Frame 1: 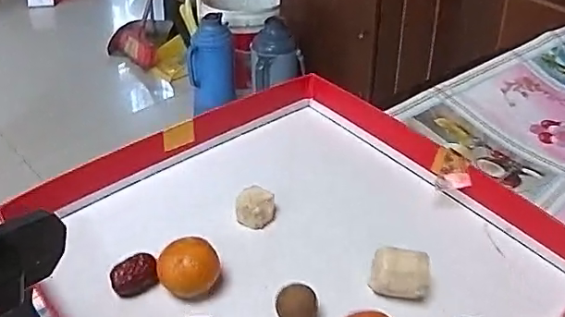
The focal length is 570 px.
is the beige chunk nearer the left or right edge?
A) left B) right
B) right
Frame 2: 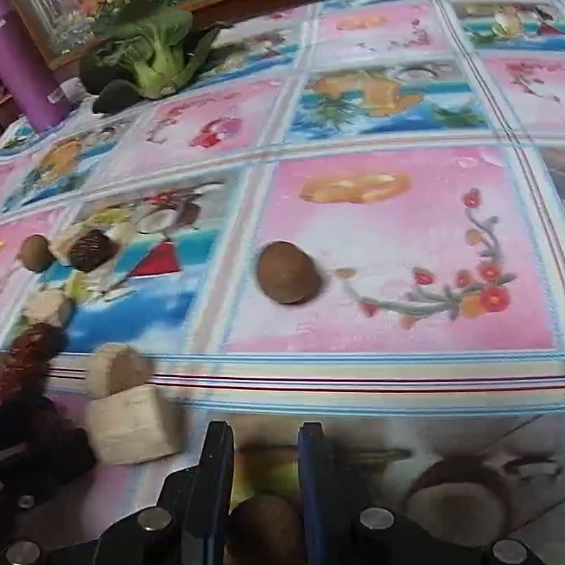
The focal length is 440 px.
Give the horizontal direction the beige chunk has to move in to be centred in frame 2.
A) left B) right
B) right
